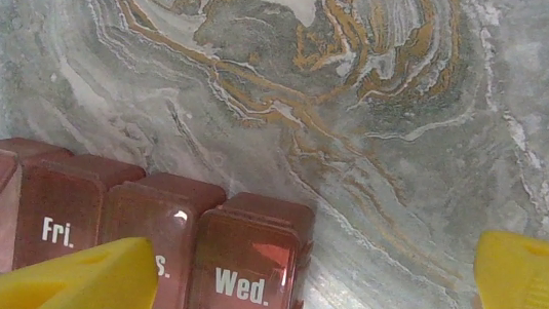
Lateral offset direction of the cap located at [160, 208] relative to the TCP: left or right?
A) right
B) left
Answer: B
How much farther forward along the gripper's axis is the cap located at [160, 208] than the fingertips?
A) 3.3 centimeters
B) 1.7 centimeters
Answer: B
